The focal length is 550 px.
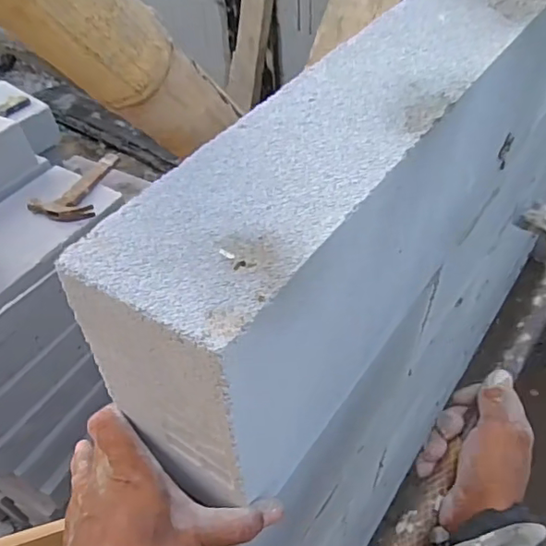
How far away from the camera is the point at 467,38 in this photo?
426 mm

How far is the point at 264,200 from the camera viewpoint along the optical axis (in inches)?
11.56

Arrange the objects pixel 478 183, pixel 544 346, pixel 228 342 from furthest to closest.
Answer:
pixel 544 346, pixel 478 183, pixel 228 342

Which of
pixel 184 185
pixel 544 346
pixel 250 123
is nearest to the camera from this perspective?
pixel 184 185

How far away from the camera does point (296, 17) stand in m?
2.299

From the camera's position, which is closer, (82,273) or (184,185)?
(82,273)

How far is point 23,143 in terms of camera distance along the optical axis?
4.305 feet

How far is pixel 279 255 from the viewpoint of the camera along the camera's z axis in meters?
0.262

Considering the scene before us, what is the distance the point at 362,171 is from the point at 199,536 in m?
0.229

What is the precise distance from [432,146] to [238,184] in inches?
5.29

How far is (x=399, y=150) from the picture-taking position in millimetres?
323

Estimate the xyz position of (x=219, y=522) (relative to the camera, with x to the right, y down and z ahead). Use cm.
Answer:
(-3.2, 15.1, 31.7)

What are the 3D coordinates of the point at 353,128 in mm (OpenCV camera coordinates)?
(49, -82, 340)

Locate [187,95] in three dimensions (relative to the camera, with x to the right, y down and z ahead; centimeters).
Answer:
(-5.5, -11.3, 39.2)

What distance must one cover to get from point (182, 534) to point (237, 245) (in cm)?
17.3

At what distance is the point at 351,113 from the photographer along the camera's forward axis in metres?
0.354

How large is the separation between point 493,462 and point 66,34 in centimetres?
35.8

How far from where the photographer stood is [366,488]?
80.6 centimetres

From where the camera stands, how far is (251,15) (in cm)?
204.5

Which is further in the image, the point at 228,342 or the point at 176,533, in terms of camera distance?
the point at 176,533

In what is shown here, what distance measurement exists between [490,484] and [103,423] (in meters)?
0.258

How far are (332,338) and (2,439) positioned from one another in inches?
44.52

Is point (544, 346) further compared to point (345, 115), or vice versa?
point (544, 346)
